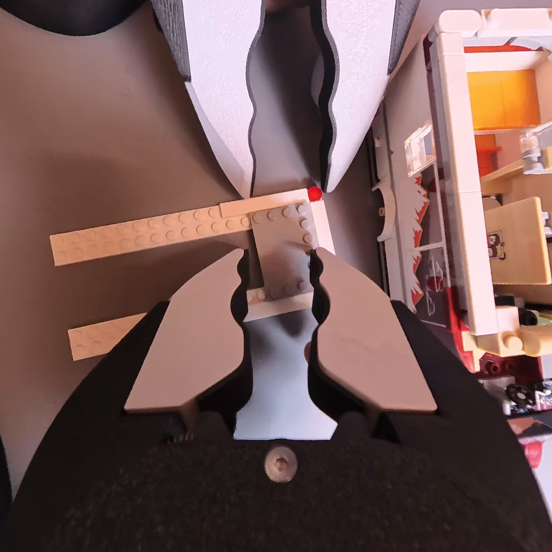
Q1. Pixel (344, 63) nearer to the lens than pixel (144, 257)? Write 1 for yes and 0 for no.
A1. 1

Q2. Let me check the distance from pixel (410, 390) to pixel (211, 281). I need it in mm.
A2. 73

Q3. Please compare pixel (261, 215) and pixel (410, 390) and say which is nearer to the camera.
A3. pixel (410, 390)

Q4. What's the distance from my viewpoint to pixel (385, 81)? I need it in mm.
A4. 113

Q5. What's the as-the-crow-flies distance from pixel (344, 63) to pixel (385, 81)? I need it in mm.
A5. 20

Q6. How much is the distance from pixel (503, 17) to pixel (144, 257)? I need it in mm.
A6. 180

